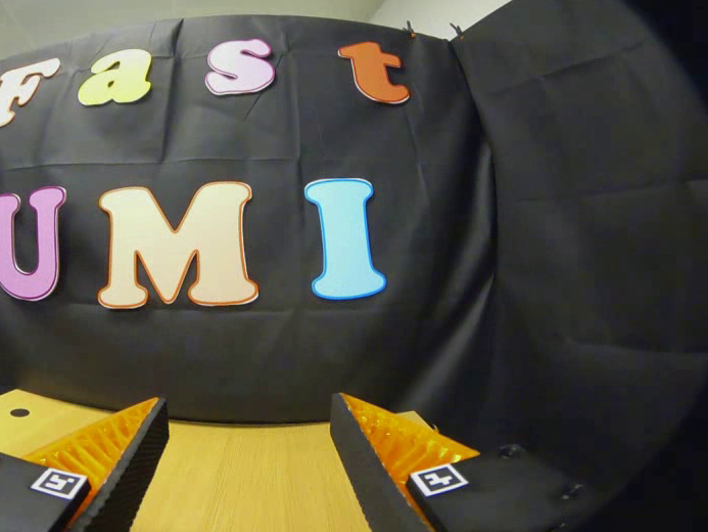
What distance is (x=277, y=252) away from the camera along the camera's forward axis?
69.0 centimetres

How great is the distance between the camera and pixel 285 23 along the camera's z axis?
739 mm

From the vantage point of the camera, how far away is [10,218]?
1.431 ft

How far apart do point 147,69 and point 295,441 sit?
44.46 inches

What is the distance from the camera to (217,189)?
0.65 metres

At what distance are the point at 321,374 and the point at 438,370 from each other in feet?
1.12

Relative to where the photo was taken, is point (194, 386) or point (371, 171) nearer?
point (194, 386)

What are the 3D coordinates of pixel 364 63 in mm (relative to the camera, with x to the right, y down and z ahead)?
(82, -661, 800)

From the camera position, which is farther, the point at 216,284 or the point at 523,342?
the point at 523,342

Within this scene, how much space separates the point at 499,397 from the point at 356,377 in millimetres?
467

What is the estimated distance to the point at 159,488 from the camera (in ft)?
1.19

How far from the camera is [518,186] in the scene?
31.84 inches

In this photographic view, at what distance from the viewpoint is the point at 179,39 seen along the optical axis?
63.4 centimetres

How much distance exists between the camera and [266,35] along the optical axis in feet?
2.35

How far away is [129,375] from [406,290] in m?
0.68

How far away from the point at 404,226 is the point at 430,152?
0.831ft

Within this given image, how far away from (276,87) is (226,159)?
10.84 inches

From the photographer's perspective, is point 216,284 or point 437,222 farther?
point 437,222

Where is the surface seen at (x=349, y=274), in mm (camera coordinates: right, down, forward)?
(-8, 22, 734)

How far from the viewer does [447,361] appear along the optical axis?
2.793ft

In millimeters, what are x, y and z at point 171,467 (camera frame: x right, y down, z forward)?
(-301, 444, 436)
